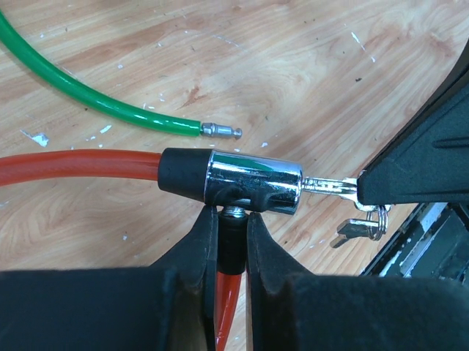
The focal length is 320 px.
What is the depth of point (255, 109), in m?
0.276
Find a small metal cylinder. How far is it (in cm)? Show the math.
Pixel: (252, 183)
Edge pixels: (207, 176), (300, 190)
Size in pixels = sqrt((300 - 207)^2 + (190 - 176)^2) = 94 px
Actual size: about 3.8 cm
Depth = focal length * actual size / size in pixels = 320 * 3.8 / 94 = 12.9 cm
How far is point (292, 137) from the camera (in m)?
0.281
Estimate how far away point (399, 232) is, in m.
0.296
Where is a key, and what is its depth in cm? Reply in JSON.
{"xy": [354, 228], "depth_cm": 14.8}
